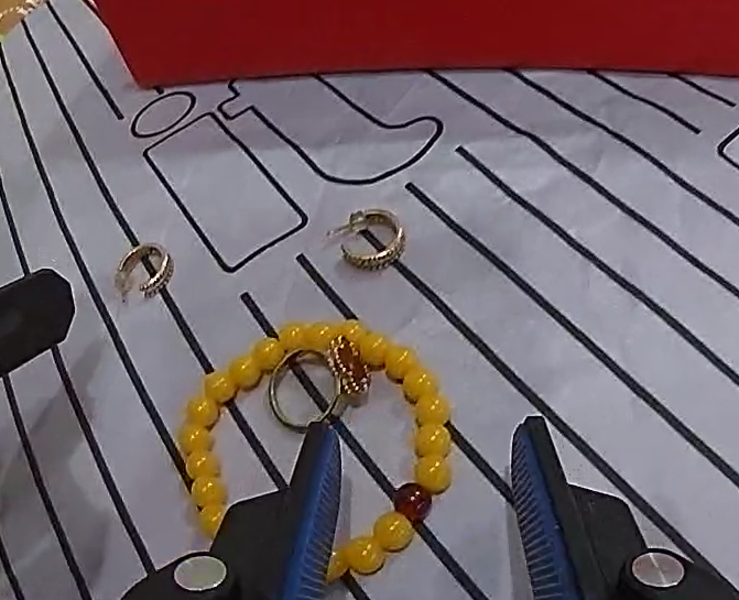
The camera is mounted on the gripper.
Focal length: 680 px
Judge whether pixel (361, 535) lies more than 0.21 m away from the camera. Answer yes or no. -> no
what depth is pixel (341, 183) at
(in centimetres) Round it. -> 20 cm
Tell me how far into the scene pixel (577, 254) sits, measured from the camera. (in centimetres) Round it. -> 16 cm
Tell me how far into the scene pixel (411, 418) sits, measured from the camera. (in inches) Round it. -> 6 in
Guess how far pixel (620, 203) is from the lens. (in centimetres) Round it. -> 17 cm
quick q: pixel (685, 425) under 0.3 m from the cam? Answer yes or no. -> yes
